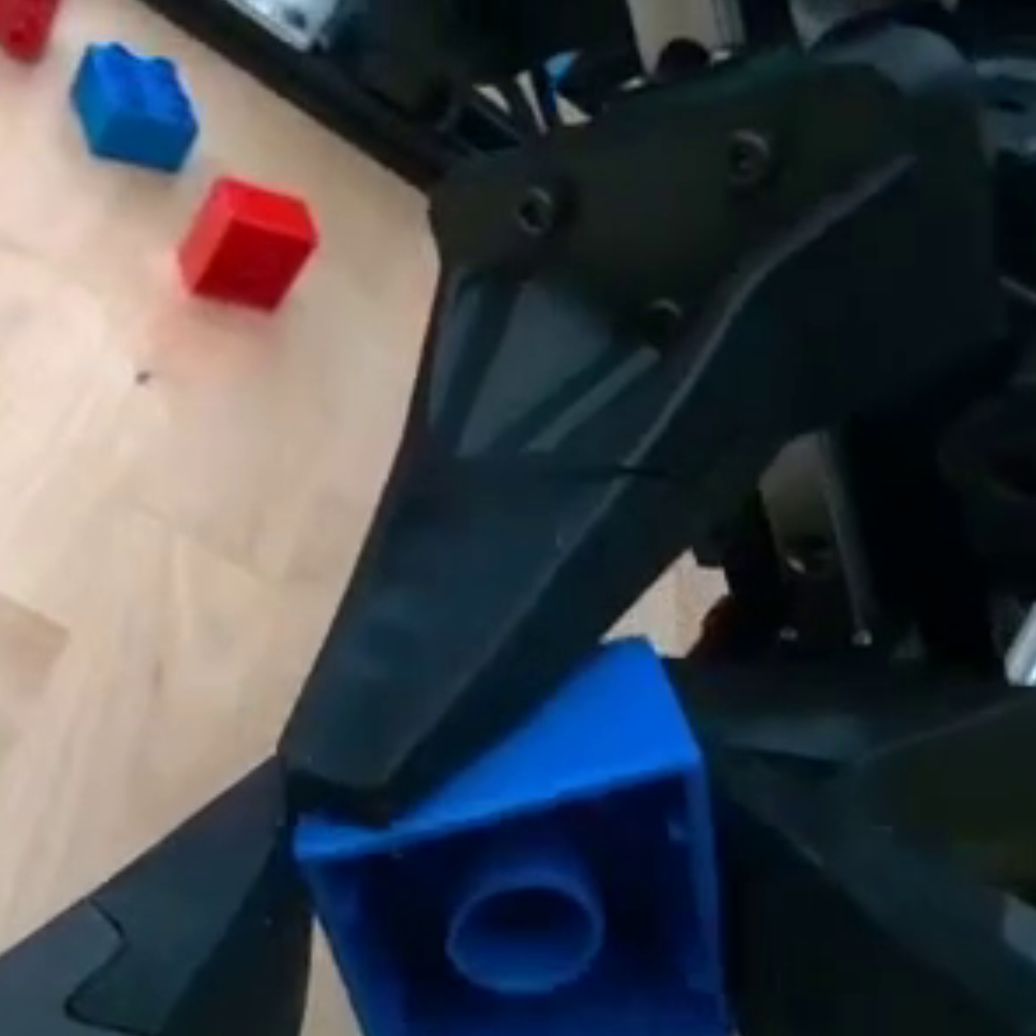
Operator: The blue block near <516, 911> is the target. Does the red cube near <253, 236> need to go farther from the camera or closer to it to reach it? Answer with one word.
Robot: closer
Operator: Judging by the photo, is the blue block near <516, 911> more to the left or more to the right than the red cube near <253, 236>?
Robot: right
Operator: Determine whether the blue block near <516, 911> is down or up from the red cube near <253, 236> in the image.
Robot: down
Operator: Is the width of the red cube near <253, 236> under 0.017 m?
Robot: no
